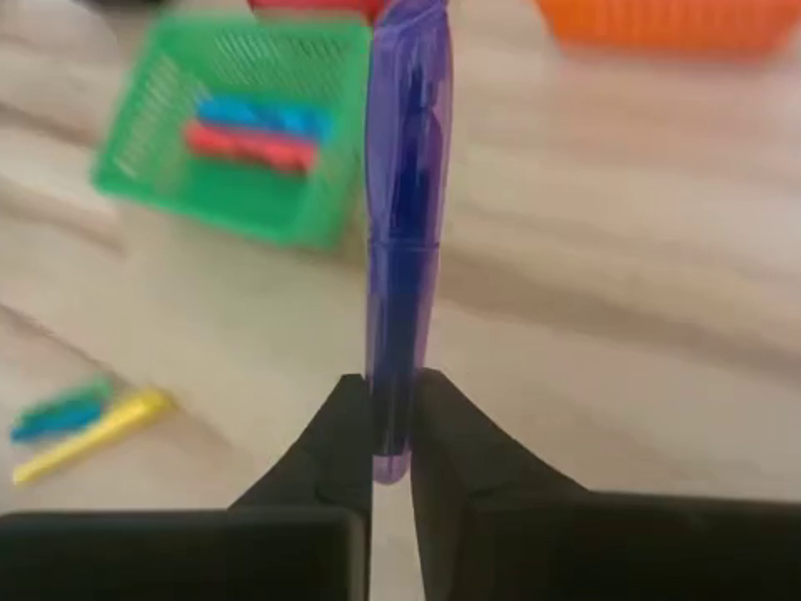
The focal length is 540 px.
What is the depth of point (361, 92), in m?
0.26
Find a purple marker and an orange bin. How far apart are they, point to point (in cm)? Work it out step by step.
Purple marker: at (409, 97), depth: about 8.2 cm
Orange bin: at (736, 27), depth: about 21.8 cm
Offset in the image plane: about 17.4 cm
Depth offset = 21.8 - 8.2 = 13.6 cm
Total distance = sqrt(offset in the image plane^2 + depth offset^2) = sqrt(17.4^2 + 13.6^2) = 22.1 cm
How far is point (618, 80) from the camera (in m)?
0.26
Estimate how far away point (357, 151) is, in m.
0.29
